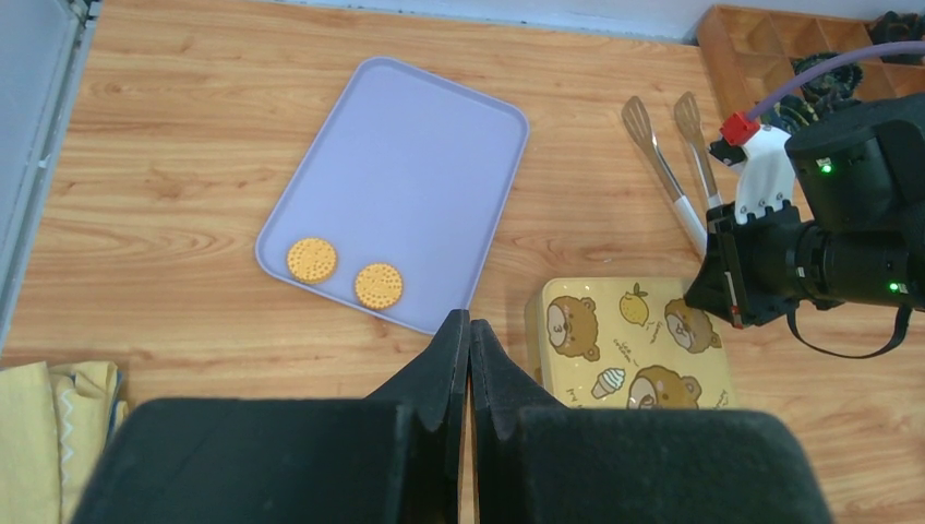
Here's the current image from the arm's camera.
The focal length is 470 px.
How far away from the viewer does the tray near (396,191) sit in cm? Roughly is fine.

52 centimetres

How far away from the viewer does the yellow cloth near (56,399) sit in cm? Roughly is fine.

36 centimetres

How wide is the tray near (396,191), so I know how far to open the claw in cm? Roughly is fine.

22 centimetres

